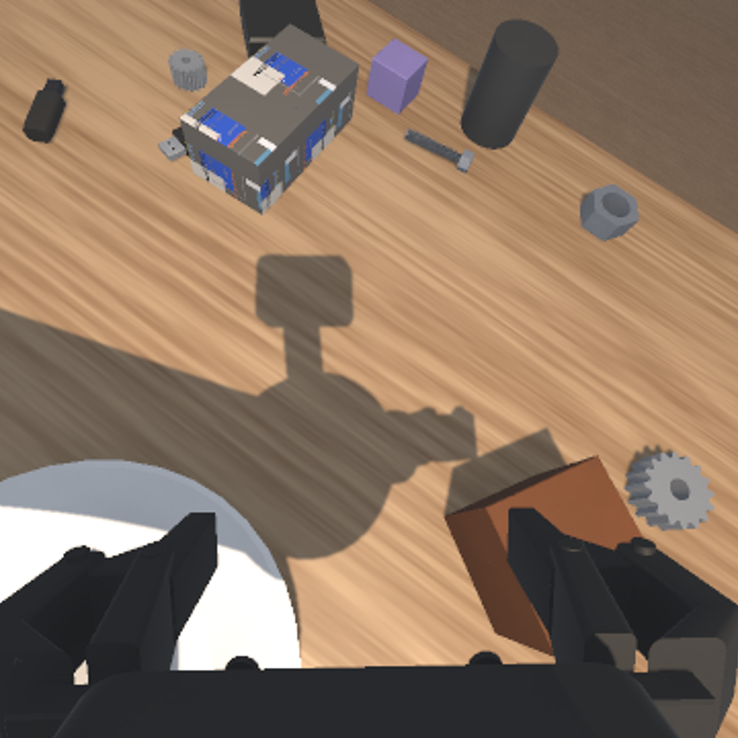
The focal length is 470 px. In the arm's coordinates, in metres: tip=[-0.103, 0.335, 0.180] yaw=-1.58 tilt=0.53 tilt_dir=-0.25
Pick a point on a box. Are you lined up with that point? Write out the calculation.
Box: at (271, 117)
Going straight down, the gripper lands at: (328, 544)
Offset right in the picture ≈ -0.040 m
Offset up in the picture ≈ 0.229 m
Picture right, in the arm's axes = (cos(yaw), sin(yaw)) = (cos(-1.58), sin(-1.58)) = (-0.009, -1.000)
Picture up, in the arm's axes = (-sin(yaw), cos(yaw)) = (1.000, -0.009)
Move = offset right × picture right + offset up × picture up = -0.040 × (-0.009, -1.000) + 0.229 × (1.000, -0.009) = (0.229, 0.038) m
Target = tip + move = (-0.103, 0.335) + (0.229, 0.038) = (0.126, 0.373) m
Distance to move = √(0.229² + 0.038²) = 0.232 m
Lined up (within 0.02 m)? 0.232 ≥ 0.02, so no
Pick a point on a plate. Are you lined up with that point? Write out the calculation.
Plate: at (1, 550)
Going straight down, the gripper lands at: (328, 544)
Offset right in the picture ≈ -0.141 m
Offset up in the picture ≈ -0.001 m
Picture right, in the arm's axes = (cos(yaw), sin(yaw)) = (cos(-1.58), sin(-1.58)) = (-0.009, -1.000)
Picture up, in the arm's axes = (-sin(yaw), cos(yaw)) = (1.000, -0.009)
Move = offset right × picture right + offset up × picture up = -0.141 × (-0.009, -1.000) + (-0.001) × (1.000, -0.009) = (0.000, 0.141) m
Target = tip + move = (-0.103, 0.335) + (0.000, 0.141) = (-0.103, 0.476) m
Distance to move = √(0.000² + 0.141²) = 0.141 m
Lined up (within 0.02 m)? 0.141 ≥ 0.02, so no
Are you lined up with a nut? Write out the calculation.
Nut: at (601, 220)
Going straight down, the gripper lands at: (328, 544)
Offset right in the picture ≈ 0.180 m
Offset up in the picture ≈ 0.204 m
Picture right, in the arm's axes = (cos(yaw), sin(yaw)) = (cos(-1.58), sin(-1.58)) = (-0.009, -1.000)
Picture up, in the arm's axes = (-sin(yaw), cos(yaw)) = (1.000, -0.009)
Move = offset right × picture right + offset up × picture up = 0.180 × (-0.009, -1.000) + 0.204 × (1.000, -0.009) = (0.202, -0.182) m
Target = tip + move = (-0.103, 0.335) + (0.202, -0.182) = (0.099, 0.153) m
Distance to move = √(0.202² + (-0.182)²) = 0.272 m
Lined up (within 0.02 m)? 0.272 ≥ 0.02, so no
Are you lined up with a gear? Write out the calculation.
Gear: at (659, 499)
Going straight down, the gripper lands at: (328, 544)
Offset right in the picture ≈ 0.174 m
Offset up in the picture ≈ 0.021 m
Picture right, in the arm's axes = (cos(yaw), sin(yaw)) = (cos(-1.58), sin(-1.58)) = (-0.009, -1.000)
Picture up, in the arm's axes = (-sin(yaw), cos(yaw)) = (1.000, -0.009)
Move = offset right × picture right + offset up × picture up = 0.174 × (-0.009, -1.000) + 0.021 × (1.000, -0.009) = (0.019, -0.174) m
Target = tip + move = (-0.103, 0.335) + (0.019, -0.174) = (-0.084, 0.161) m
Distance to move = √(0.019² + (-0.174)²) = 0.175 m
Lined up (within 0.02 m)? 0.175 ≥ 0.02, so no
